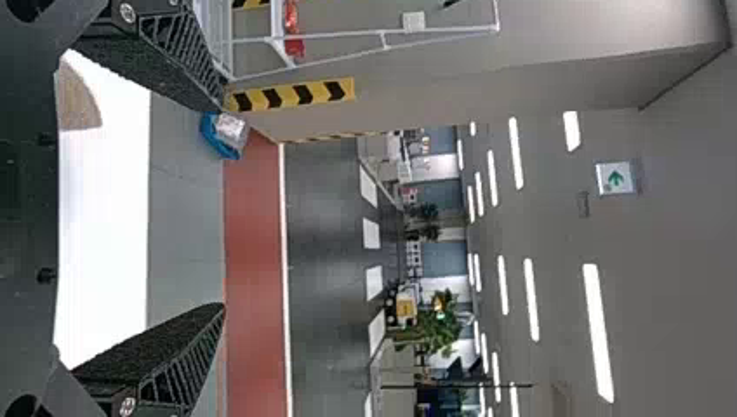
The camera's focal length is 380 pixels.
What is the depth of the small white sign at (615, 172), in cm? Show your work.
True span: about 22.8 cm
Endpoints: (615, 161), (617, 193)
Span in the image = sqrt((617 - 615)^2 + (193 - 161)^2) = 32 px
Depth = focal length * true span / span in the image = 380 * 22.8 / 32 = 270.8 cm
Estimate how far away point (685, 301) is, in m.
2.310
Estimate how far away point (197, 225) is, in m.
1.900
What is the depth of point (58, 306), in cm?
36.2
